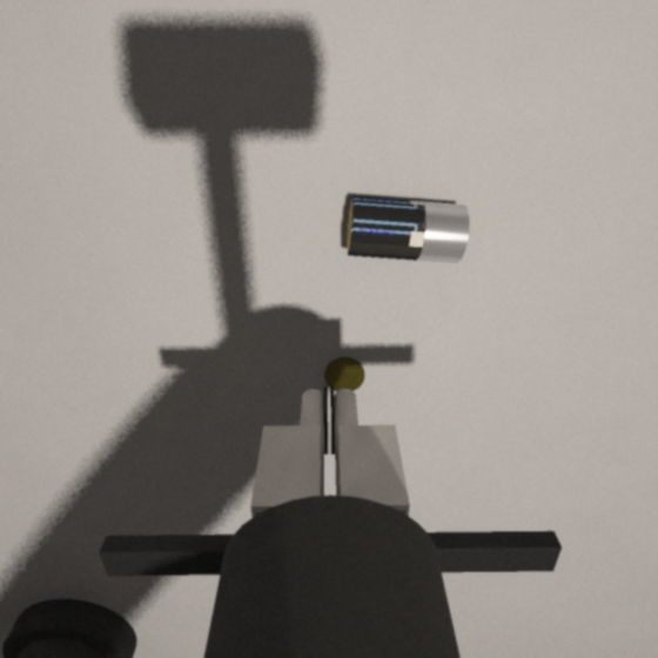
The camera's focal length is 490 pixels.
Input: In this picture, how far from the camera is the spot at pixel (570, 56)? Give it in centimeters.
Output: about 20cm
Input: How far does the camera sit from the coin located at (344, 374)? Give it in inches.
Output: about 10in
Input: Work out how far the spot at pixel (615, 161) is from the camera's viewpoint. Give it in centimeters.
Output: about 22cm
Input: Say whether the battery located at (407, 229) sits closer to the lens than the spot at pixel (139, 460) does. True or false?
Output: true
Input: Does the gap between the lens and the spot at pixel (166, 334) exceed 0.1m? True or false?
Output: true
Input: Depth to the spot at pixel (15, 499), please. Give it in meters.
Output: about 0.31m
